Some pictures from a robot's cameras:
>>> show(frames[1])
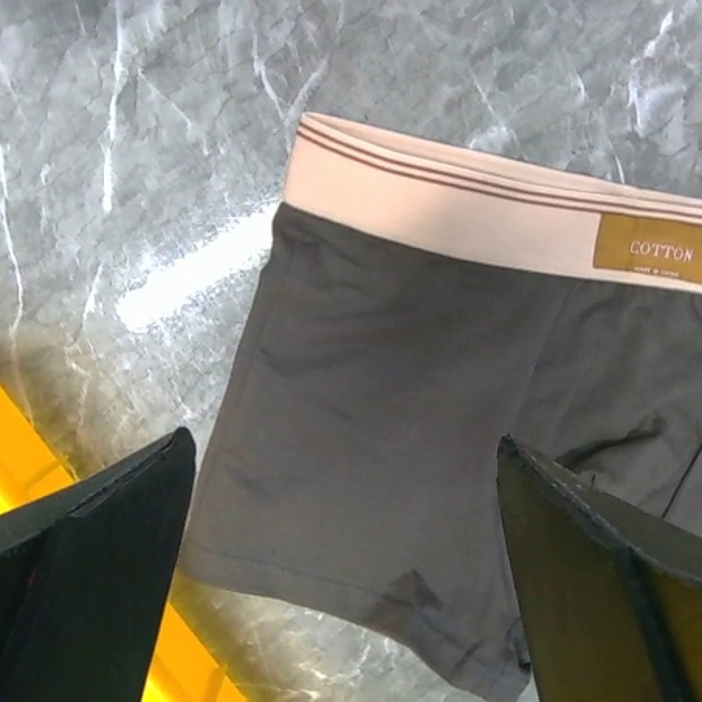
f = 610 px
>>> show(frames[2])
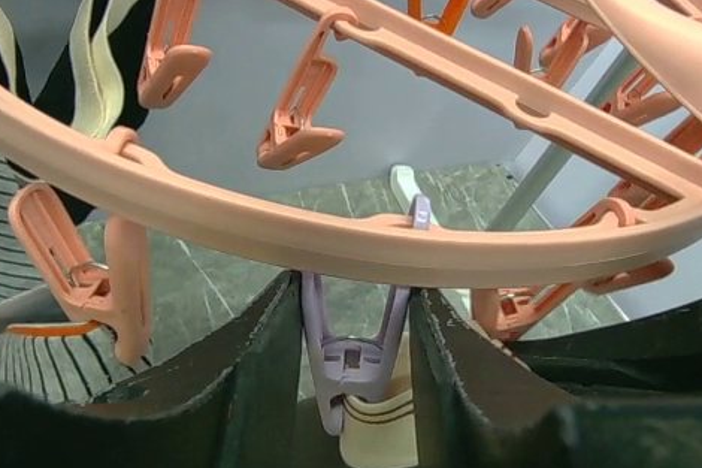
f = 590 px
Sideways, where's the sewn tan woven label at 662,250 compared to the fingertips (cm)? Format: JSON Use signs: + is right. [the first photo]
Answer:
{"right_cm": 13.1}
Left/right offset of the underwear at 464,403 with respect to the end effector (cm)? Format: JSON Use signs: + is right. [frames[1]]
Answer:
{"right_cm": 4.8}
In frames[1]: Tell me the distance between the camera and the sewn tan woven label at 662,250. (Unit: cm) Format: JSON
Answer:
{"value_cm": 25.9}
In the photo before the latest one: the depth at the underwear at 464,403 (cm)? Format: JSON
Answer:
{"value_cm": 27.4}
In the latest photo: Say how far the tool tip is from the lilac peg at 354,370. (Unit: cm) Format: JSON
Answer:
{"value_cm": 2.3}
